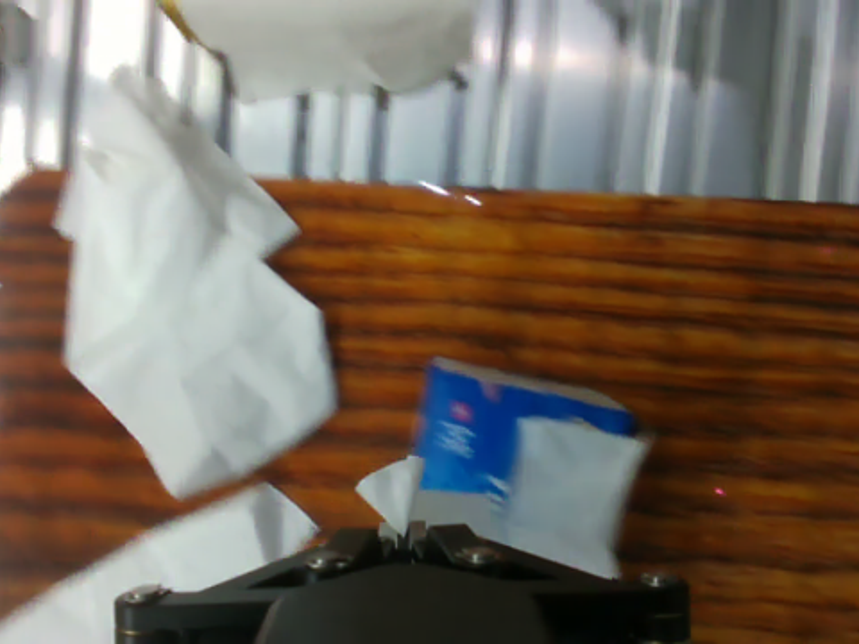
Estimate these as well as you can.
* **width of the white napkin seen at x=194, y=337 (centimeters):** 17.6
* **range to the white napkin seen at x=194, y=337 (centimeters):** 40.6
